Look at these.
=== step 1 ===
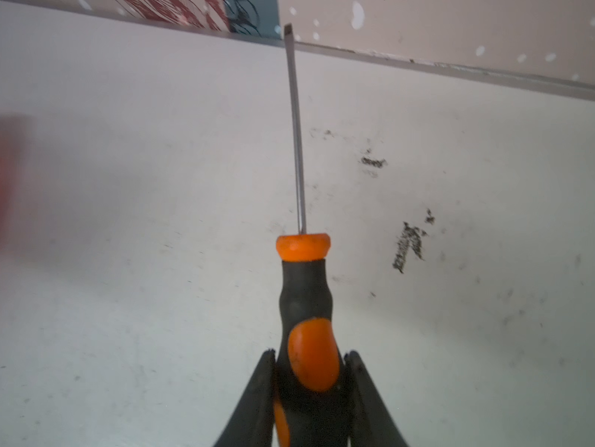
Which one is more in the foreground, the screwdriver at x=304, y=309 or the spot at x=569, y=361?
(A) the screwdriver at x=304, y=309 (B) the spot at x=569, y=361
A

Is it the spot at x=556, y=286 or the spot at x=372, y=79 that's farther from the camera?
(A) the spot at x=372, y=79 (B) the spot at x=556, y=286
A

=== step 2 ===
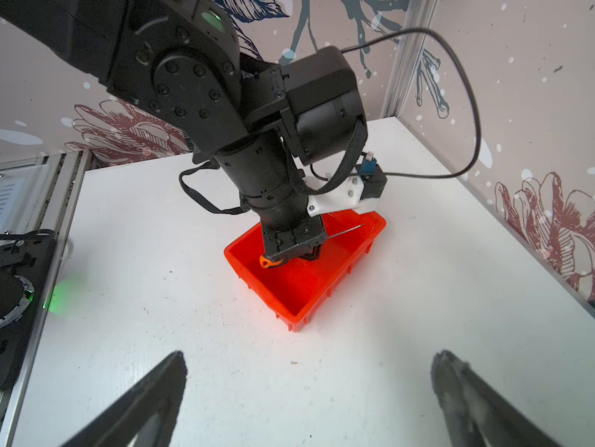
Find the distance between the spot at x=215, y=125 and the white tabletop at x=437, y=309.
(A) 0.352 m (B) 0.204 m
A

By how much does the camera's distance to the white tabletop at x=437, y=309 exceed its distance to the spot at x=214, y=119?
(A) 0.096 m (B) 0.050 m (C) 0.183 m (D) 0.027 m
C

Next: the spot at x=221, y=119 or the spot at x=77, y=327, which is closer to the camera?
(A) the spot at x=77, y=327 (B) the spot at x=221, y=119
B

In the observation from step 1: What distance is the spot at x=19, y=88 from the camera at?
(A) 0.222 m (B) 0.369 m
B

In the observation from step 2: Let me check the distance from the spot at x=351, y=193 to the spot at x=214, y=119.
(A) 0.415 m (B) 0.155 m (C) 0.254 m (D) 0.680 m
B

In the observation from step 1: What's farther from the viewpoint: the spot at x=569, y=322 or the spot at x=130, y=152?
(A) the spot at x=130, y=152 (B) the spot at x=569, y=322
A

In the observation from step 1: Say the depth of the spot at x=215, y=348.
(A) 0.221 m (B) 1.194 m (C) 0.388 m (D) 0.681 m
A

